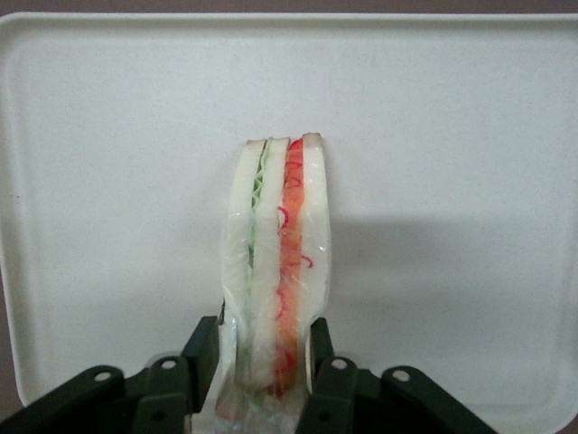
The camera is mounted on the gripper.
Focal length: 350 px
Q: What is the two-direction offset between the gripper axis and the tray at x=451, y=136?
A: Move the gripper 10.7 cm right and 9.4 cm up.
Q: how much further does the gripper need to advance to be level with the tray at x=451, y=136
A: That'd be 5.8 cm.
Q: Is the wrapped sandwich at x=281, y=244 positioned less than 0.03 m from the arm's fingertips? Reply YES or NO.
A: NO
